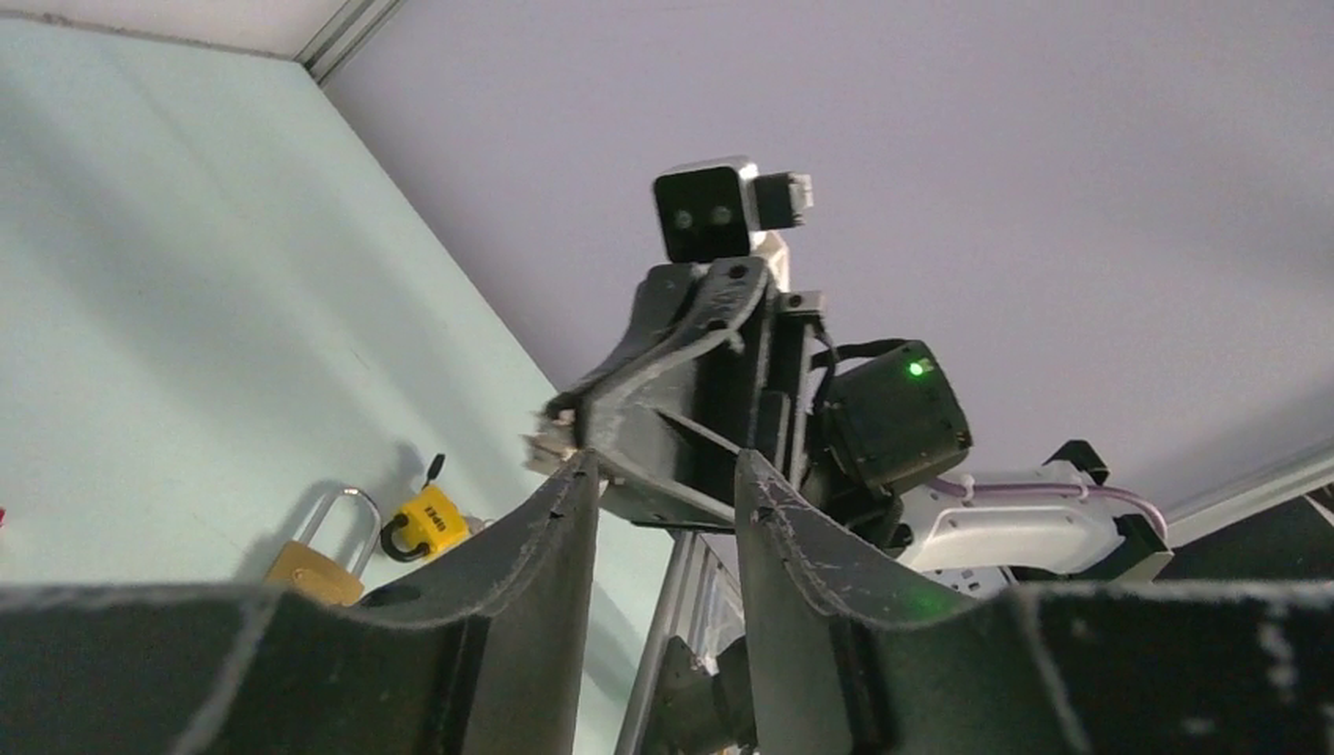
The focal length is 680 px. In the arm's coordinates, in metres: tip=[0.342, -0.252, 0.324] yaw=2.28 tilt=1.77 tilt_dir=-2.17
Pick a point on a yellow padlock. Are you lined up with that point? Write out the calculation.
Yellow padlock: pixel (423, 521)
Going straight down, the gripper lands: below the image
Gap right in the image ≈ 0.083 m
Gap up in the image ≈ 0.250 m
Image right, in the arm's axes = (cos(yaw), sin(yaw)) = (cos(2.28), sin(2.28)) = (-0.651, 0.759)
Image up, in the arm's axes = (-sin(yaw), cos(yaw)) = (-0.759, -0.651)
Move = gap right × image right + gap up × image up = 0.083 × (-0.651, 0.759) + 0.250 × (-0.759, -0.651) = (-0.244, -0.100) m
Target = tip + move = (0.342, -0.252) + (-0.244, -0.100) = (0.098, -0.352) m
Length of the move = √((-0.244)² + (-0.100)²) = 0.264 m
Lined up (within 0.02 m)? 0.264 ≥ 0.02, so no
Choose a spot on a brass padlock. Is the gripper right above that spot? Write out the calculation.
Brass padlock: pixel (312, 554)
Going straight down, the gripper lands: below the image
Gap right in the image ≈ 0.028 m
Gap up in the image ≈ 0.180 m
Image right, in the arm's axes = (cos(yaw), sin(yaw)) = (cos(2.28), sin(2.28)) = (-0.651, 0.759)
Image up, in the arm's axes = (-sin(yaw), cos(yaw)) = (-0.759, -0.651)
Move = gap right × image right + gap up × image up = 0.028 × (-0.651, 0.759) + 0.180 × (-0.759, -0.651) = (-0.155, -0.096) m
Target = tip + move = (0.342, -0.252) + (-0.155, -0.096) = (0.187, -0.348) m
Length of the move = √((-0.155)² + (-0.096)²) = 0.182 m
Lined up (within 0.02 m)? 0.182 ≥ 0.02, so no
